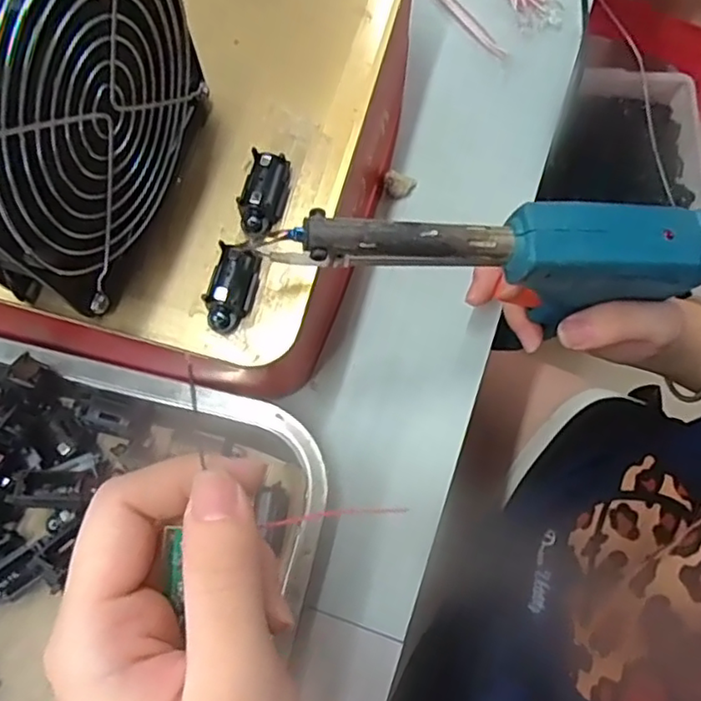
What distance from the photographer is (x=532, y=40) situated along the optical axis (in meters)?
0.366

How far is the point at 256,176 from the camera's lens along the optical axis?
26.1cm

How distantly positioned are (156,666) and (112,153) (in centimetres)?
16.8

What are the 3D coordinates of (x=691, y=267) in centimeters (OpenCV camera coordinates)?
(13.1, -3.2, 24.0)

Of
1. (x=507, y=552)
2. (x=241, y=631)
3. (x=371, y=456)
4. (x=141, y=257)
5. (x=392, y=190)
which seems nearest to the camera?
(x=241, y=631)

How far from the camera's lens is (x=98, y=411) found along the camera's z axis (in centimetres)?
29.2

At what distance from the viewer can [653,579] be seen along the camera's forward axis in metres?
0.217

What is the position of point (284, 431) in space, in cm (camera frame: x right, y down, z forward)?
(-3.0, 3.7, 28.7)

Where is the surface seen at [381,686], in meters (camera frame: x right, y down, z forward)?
(0.014, 0.147, 0.274)

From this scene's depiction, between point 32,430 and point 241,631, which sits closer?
point 241,631

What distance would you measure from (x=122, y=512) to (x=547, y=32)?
0.354m

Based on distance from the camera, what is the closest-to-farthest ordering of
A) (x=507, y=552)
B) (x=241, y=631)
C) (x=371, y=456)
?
(x=241, y=631), (x=371, y=456), (x=507, y=552)

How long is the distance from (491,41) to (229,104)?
172mm

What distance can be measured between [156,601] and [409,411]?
16.6 centimetres

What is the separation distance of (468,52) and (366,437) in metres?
0.231

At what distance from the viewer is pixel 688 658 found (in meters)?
0.186

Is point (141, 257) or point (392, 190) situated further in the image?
point (392, 190)

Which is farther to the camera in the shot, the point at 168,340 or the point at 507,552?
the point at 507,552

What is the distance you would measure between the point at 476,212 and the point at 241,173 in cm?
13.9

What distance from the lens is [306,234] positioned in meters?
0.228

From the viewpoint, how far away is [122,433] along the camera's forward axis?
29.2 centimetres

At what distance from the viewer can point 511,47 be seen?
1.192 ft

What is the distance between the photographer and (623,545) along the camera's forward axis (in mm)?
303
